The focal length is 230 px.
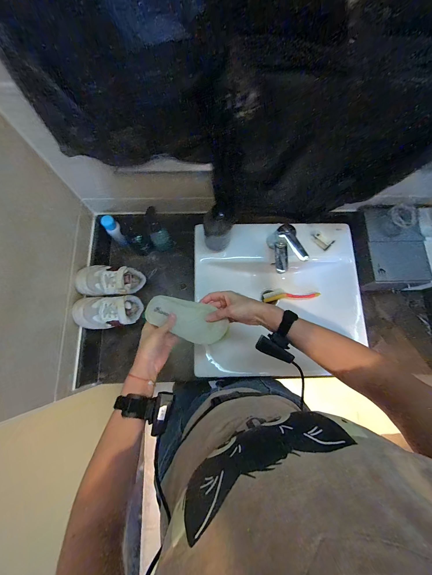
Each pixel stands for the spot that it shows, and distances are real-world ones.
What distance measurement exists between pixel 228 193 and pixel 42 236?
0.455 meters

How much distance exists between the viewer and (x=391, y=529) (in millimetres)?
161

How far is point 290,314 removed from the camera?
44.6cm

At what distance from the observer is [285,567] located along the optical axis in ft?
0.523

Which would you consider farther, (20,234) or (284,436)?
(20,234)

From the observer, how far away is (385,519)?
6.53 inches

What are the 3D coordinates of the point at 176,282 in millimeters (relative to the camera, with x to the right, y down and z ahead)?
(-131, -17, 764)

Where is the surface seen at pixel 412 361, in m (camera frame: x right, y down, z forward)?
(0.595, 0.225, 0.699)

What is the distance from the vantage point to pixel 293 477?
7.99 inches

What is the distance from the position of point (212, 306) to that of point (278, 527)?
1.171ft

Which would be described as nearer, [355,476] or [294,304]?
[355,476]

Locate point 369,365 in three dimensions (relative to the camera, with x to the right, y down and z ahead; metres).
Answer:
(0.243, 0.124, 0.366)

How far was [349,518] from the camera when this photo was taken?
0.567 ft

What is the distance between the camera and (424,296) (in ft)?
2.365

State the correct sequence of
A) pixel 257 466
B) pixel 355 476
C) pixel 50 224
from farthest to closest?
1. pixel 50 224
2. pixel 257 466
3. pixel 355 476

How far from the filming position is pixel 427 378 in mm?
685

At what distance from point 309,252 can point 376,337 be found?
36.9 cm

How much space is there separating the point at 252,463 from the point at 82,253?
0.652 meters

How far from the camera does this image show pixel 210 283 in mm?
652

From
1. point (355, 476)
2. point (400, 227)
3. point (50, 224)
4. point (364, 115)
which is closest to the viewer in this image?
point (355, 476)

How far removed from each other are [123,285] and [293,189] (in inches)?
22.09

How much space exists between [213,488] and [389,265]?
0.715 m
